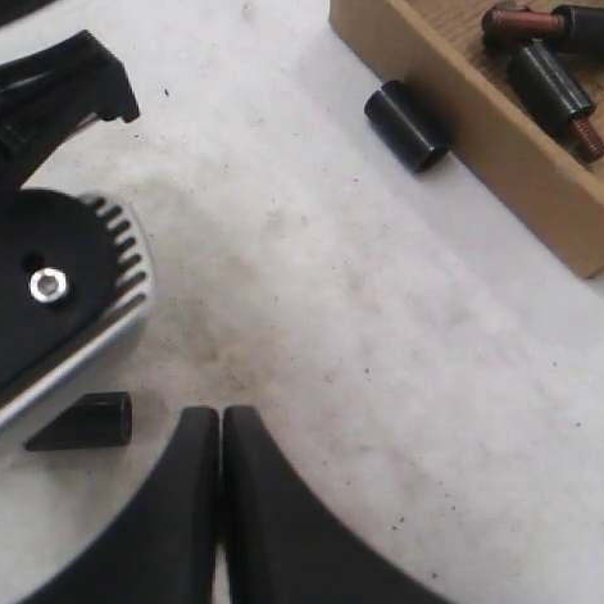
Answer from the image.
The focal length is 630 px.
Q1. What is the true length of the loose sleeve, not its size in pixels?
A1. 0.04 metres

Q2. Along the viewing direction, how far away is the loose sleeve?
A2. 0.24 metres

